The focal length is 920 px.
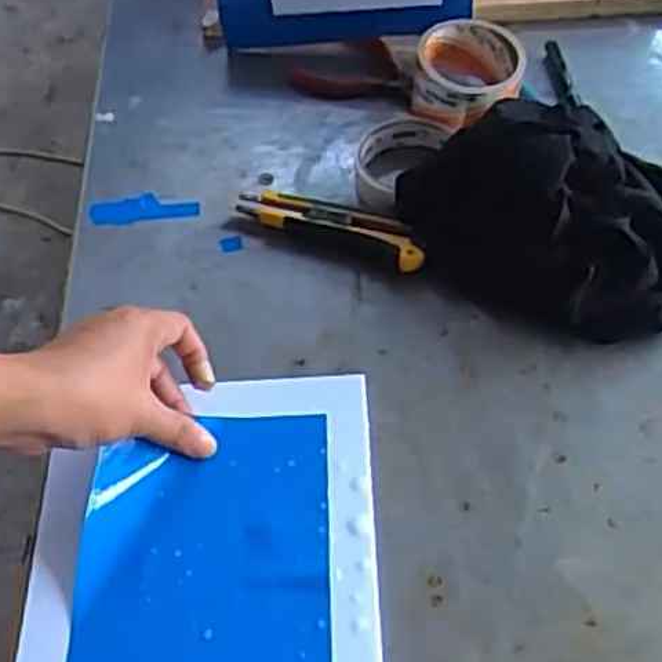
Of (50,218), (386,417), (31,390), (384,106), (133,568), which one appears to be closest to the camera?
(31,390)

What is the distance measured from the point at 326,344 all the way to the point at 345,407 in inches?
2.42

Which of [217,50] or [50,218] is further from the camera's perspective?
[50,218]

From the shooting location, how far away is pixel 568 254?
24.27 inches

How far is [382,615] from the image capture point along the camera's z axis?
513mm

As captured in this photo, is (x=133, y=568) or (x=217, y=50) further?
(x=217, y=50)

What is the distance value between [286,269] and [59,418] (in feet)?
0.781

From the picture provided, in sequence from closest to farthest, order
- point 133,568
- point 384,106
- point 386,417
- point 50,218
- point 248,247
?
point 133,568, point 386,417, point 248,247, point 384,106, point 50,218

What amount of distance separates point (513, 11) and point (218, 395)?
0.475m

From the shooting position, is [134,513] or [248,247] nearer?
[134,513]

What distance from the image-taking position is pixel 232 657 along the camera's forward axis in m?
0.496

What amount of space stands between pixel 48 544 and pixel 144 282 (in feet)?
0.708

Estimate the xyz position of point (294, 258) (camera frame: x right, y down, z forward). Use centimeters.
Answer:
(-2.7, -5.3, 68.4)

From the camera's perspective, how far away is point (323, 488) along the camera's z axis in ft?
1.834

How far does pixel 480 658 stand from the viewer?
494 mm

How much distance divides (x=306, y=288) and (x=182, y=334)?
0.119m

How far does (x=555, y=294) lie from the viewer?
62.2cm

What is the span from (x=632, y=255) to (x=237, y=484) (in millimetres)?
300

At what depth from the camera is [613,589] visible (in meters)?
0.514

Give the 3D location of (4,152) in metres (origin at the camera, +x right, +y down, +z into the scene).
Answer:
(-0.659, -0.360, 1.917)

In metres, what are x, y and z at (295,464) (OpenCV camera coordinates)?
(-0.022, 0.083, 0.571)

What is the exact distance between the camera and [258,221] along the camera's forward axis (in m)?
0.703

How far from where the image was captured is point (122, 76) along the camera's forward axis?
33.45 inches
